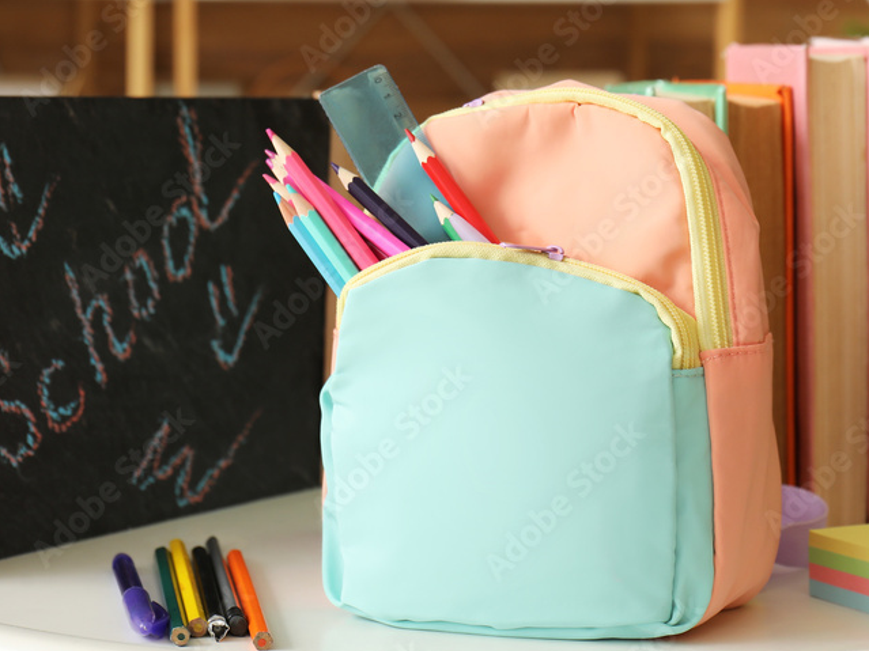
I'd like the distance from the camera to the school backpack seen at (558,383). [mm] 723 millimetres
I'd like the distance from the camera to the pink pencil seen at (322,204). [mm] 764 millimetres
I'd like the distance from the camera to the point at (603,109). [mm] 776 millimetres
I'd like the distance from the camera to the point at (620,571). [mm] 726 millimetres
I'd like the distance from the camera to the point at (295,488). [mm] 968 millimetres
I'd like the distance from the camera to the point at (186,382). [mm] 903 millimetres
